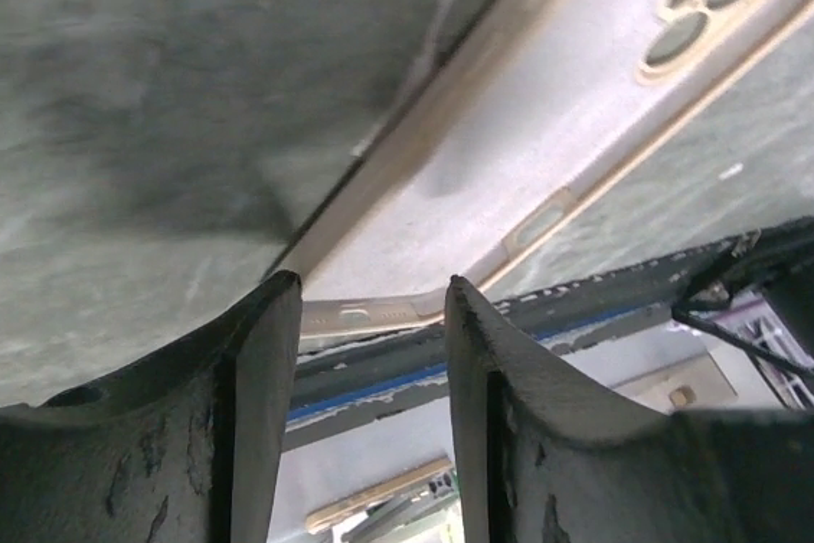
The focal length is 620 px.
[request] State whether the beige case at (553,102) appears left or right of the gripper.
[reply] right
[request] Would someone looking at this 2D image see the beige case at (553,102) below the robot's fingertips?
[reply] no
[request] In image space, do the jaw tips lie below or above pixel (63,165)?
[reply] below
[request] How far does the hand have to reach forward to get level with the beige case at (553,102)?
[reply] 1.2 inches
